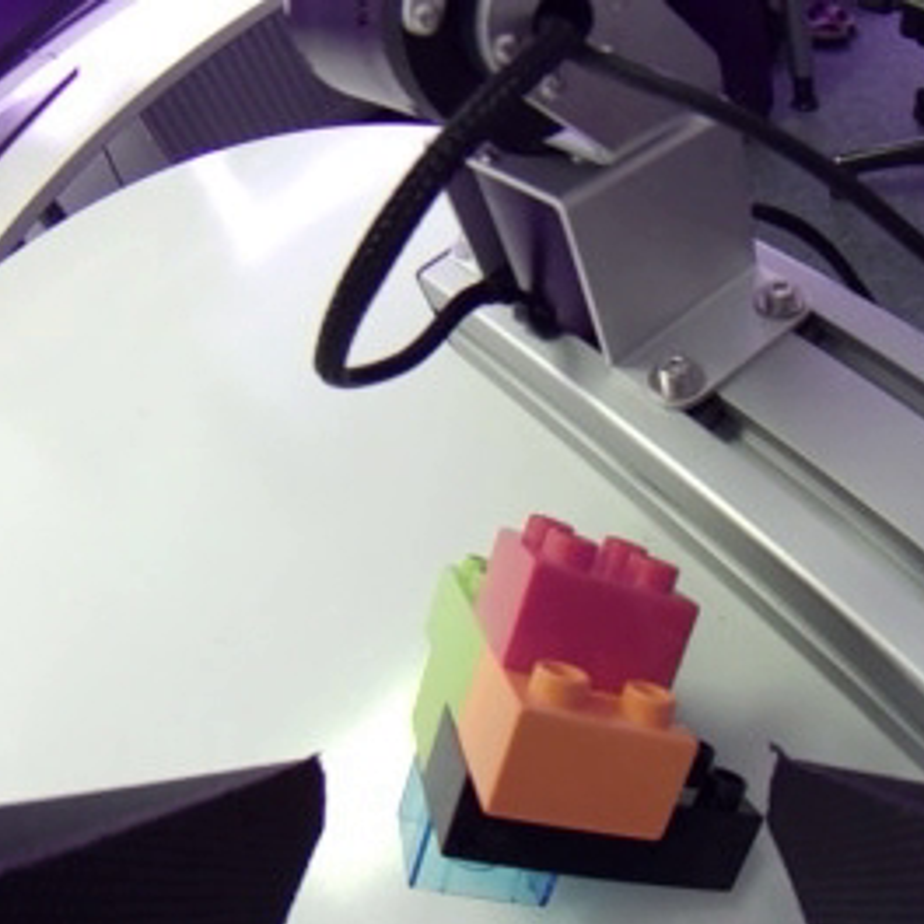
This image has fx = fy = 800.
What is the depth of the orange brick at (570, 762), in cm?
12.7
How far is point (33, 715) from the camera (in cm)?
25.8
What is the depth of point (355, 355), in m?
0.305
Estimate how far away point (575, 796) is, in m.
0.123
